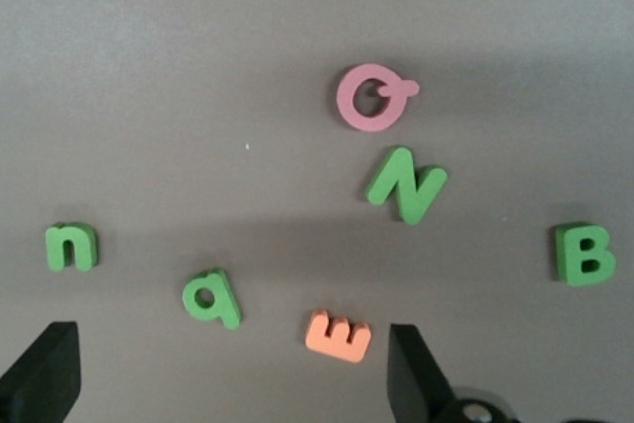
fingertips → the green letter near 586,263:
8.2 inches.
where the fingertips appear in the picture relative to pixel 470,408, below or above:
Above.
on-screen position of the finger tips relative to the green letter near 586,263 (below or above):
Below.
